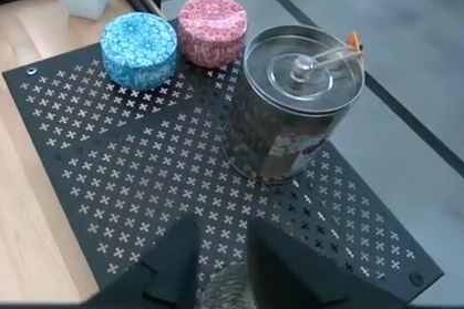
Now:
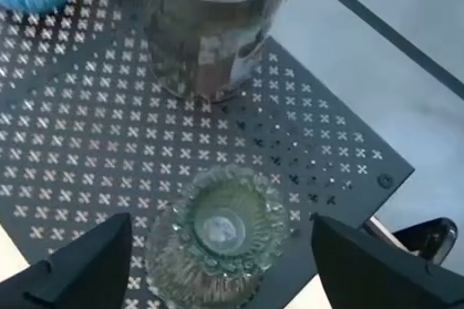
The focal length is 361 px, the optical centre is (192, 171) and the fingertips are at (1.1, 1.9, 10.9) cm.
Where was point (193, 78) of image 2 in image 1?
[260, 163]
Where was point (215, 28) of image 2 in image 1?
[289, 132]
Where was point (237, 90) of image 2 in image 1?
[293, 177]
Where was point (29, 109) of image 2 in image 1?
[112, 148]
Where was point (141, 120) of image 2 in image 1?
[209, 189]
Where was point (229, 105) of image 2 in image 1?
[283, 189]
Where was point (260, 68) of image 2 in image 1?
[314, 162]
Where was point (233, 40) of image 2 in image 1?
[301, 142]
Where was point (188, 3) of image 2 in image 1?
[272, 111]
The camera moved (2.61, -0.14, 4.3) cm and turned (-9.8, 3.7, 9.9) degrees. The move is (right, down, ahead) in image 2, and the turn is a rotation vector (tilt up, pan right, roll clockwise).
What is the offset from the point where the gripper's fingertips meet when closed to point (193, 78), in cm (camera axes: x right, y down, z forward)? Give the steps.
In image 1: (260, 163)
Lens distortion: small
Without the rotation = (260, 163) rotated by (9.8, -3.7, -9.9) degrees = (230, 91)
Disparity in x = 230 - 193 = 37 px
Pixels from centre = 230 - 192 = 38 px
Depth = (focal length * move right - pixels from centre * move ahead) / disparity = (361 * 2.61 - 38 * 4.3) / 37 = (942.21 - 163.4) / 37 = 778.81 / 37 = 21.0 cm
Right of the camera = (x - centre x) * depth / focal length = (193 - 192) * 21.0 / 361 = 0.1 cm
Down from the camera = (y - centre y) * depth / focal length = (78 - 171) * 21.0 / 361 = -5.4 cm
Offset = (right, down, depth) - fingertips = (0.1, -5.4, 21.0) - (1.1, 1.9, 10.9) = (-1.0, -7.3, 10.1) cm
Between the fingers? no
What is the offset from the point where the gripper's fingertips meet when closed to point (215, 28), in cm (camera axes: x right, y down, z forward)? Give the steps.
In image 1: (289, 132)
Lens distortion: small
Without the rotation = (289, 132) rotated by (9.8, -3.7, -9.9) degrees = (254, 54)
Disparity in x = 254 - 215 = 39 px
Pixels from centre = 254 - 192 = 62 px
Depth = (focal length * move right - pixels from centre * move ahead) / disparity = (361 * 2.61 - 62 * 4.3) / 39 = (942.21 - 266.6) / 39 = 675.61 / 39 = 17.3 cm
Right of the camera = (x - centre x) * depth / focal length = (215 - 192) * 17.3 / 361 = 1.1 cm
Down from the camera = (y - centre y) * depth / focal length = (28 - 171) * 17.3 / 361 = -6.9 cm
Offset = (right, down, depth) - fingertips = (1.1, -6.9, 17.3) - (1.1, 1.9, 10.9) = (0.0, -8.8, 6.4) cm
Between the fingers? no
